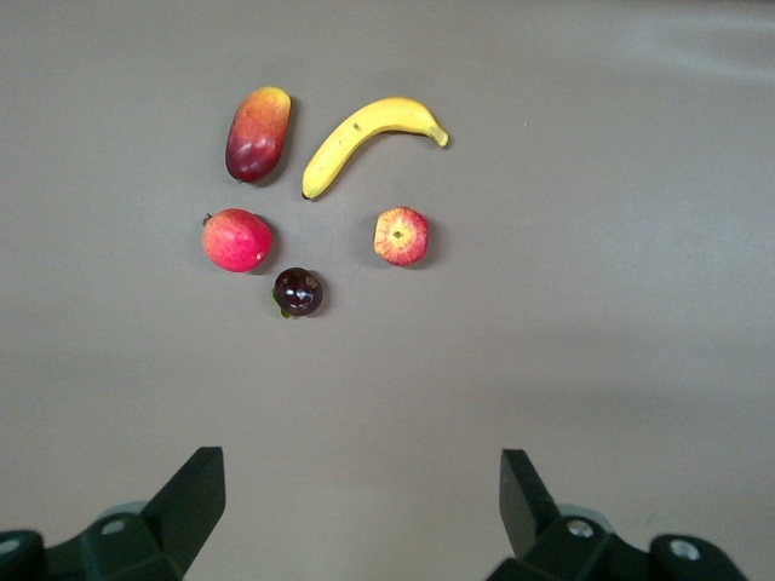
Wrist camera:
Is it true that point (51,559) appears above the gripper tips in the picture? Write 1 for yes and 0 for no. 0
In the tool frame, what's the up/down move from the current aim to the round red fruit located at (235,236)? up: 98mm
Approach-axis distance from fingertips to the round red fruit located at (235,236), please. around 401mm
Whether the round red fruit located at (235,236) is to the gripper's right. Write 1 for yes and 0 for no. 0
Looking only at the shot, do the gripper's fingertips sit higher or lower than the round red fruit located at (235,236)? lower
